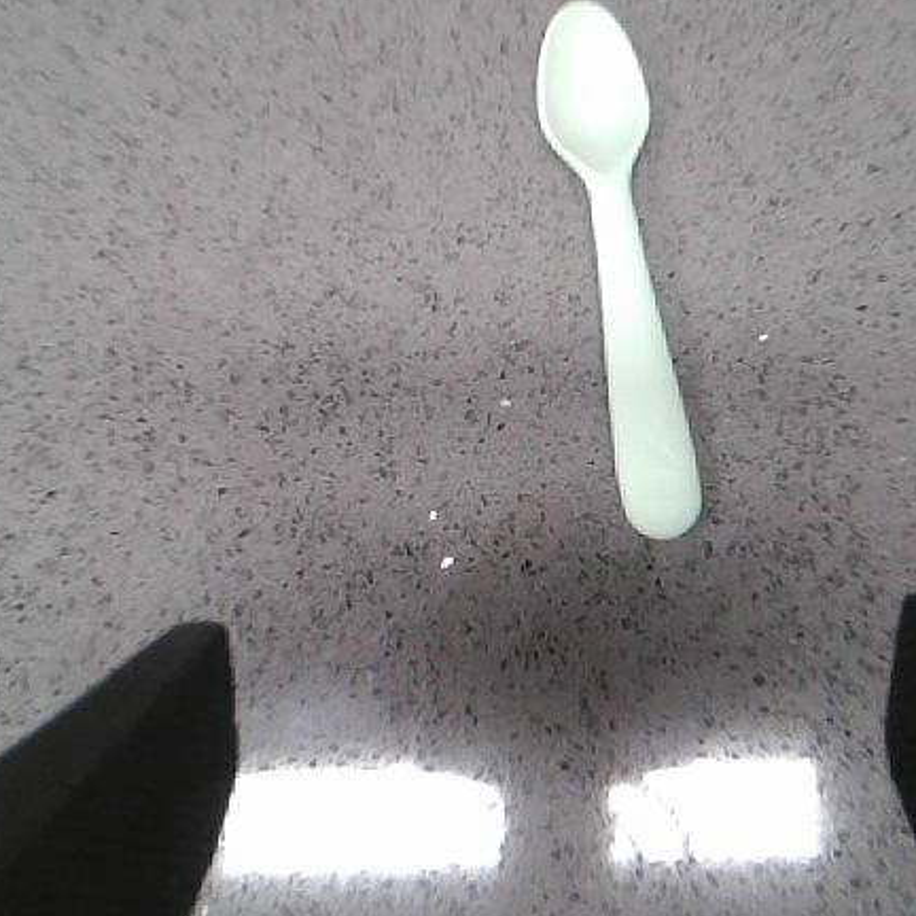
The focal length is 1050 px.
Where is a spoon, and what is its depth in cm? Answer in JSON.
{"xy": [592, 92], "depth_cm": 30.4}
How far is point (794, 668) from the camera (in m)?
0.277
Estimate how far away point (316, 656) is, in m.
0.276
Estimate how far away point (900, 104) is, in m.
0.316
